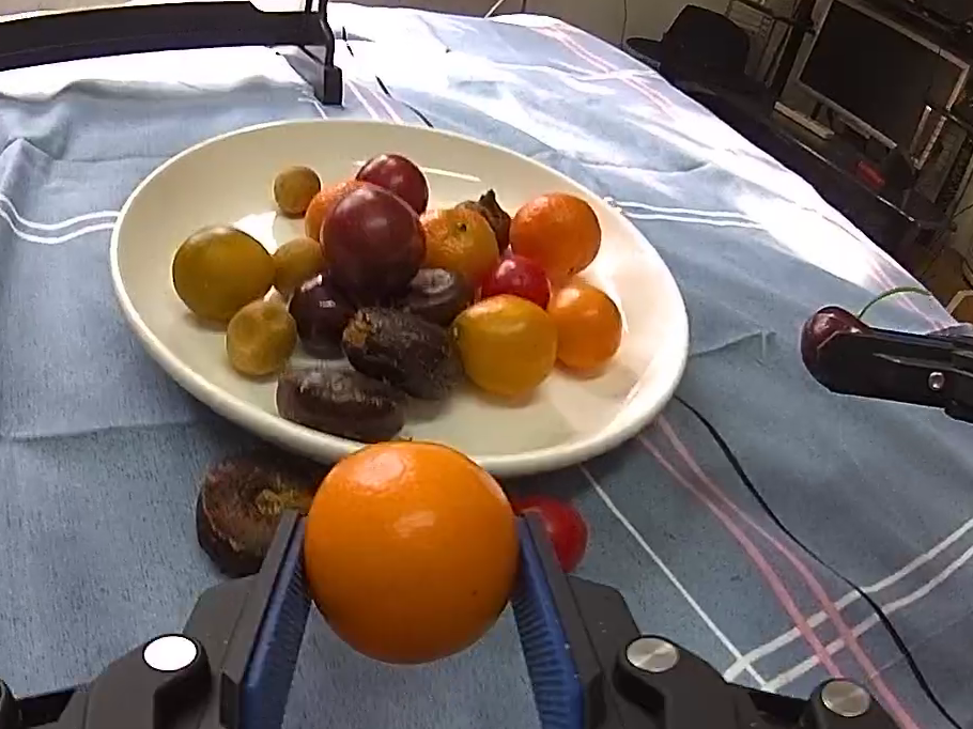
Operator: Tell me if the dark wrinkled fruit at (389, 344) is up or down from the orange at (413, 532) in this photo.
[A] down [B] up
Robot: [B]
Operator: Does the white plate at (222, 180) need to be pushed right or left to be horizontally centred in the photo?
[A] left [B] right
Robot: [B]
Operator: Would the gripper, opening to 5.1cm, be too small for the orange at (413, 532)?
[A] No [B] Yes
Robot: [A]
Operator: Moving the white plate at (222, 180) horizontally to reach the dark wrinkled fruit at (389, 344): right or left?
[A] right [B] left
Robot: [A]
